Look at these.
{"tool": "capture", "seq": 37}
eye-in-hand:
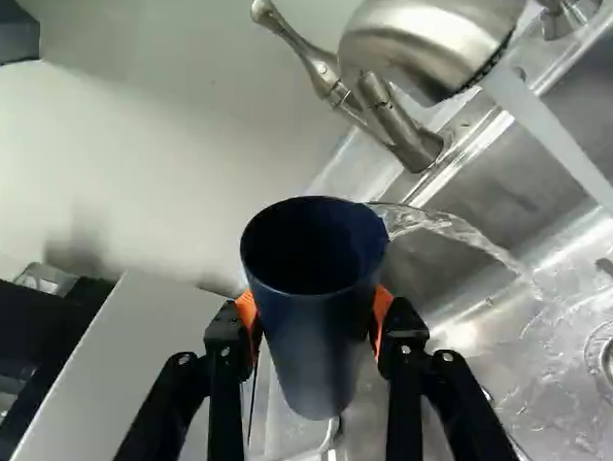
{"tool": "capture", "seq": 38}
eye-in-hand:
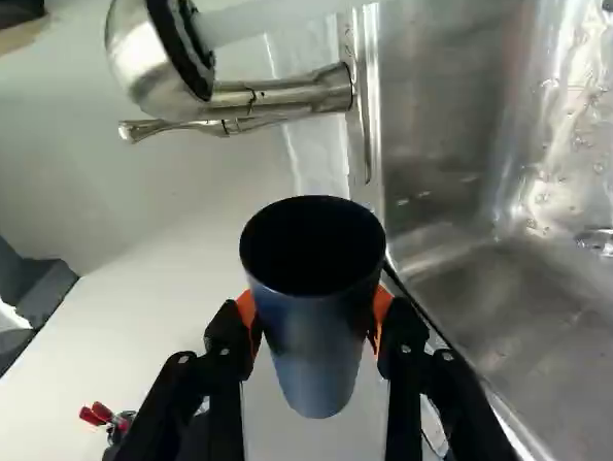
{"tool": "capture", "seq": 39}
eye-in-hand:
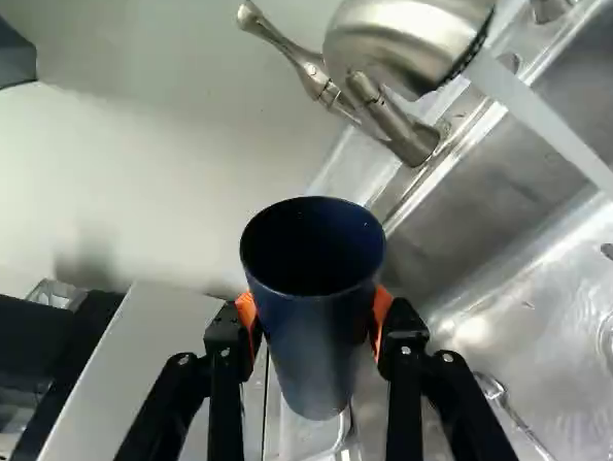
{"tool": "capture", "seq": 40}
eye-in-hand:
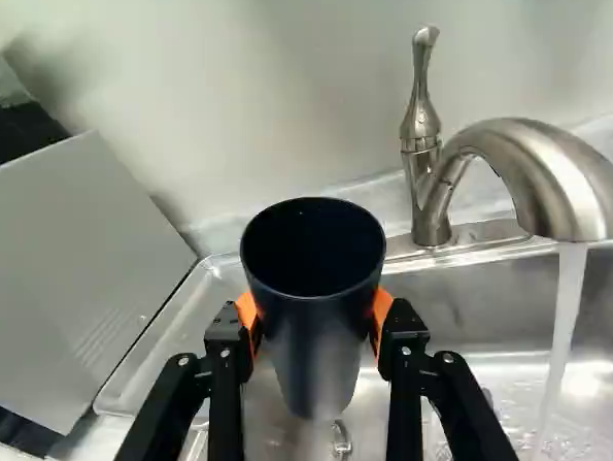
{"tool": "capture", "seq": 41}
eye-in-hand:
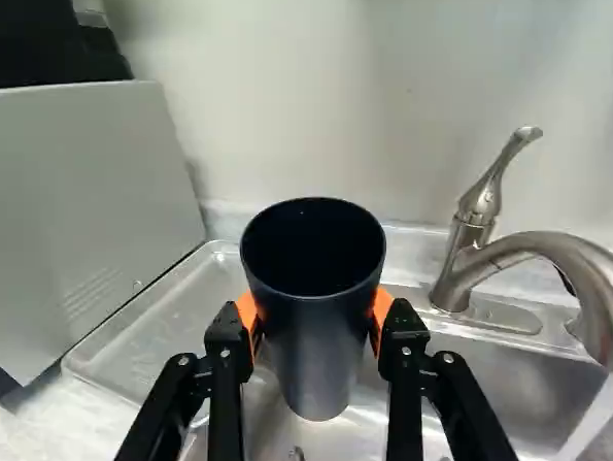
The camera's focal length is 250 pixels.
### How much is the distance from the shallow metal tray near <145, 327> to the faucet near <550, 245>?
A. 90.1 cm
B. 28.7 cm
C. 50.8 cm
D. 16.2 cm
C. 50.8 cm

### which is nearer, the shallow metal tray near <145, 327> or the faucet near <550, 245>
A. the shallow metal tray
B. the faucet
B. the faucet

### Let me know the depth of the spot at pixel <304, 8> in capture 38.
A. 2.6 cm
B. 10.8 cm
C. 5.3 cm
B. 10.8 cm

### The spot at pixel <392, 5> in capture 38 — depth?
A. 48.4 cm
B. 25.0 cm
B. 25.0 cm

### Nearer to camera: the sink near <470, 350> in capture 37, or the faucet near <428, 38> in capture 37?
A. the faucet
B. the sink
A. the faucet

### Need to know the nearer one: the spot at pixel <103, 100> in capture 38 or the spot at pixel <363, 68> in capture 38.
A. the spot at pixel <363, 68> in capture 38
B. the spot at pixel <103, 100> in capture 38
A. the spot at pixel <363, 68> in capture 38

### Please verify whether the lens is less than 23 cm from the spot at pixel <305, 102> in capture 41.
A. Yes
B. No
B. No

